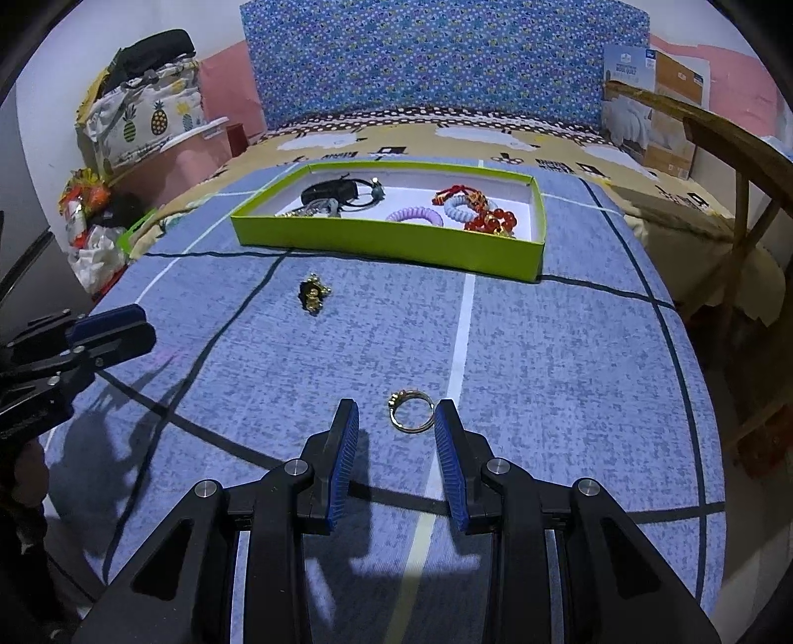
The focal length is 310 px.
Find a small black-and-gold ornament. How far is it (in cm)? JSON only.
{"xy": [313, 294], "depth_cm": 19.7}
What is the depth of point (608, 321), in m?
0.17
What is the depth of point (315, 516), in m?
0.06
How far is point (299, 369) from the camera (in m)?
0.17
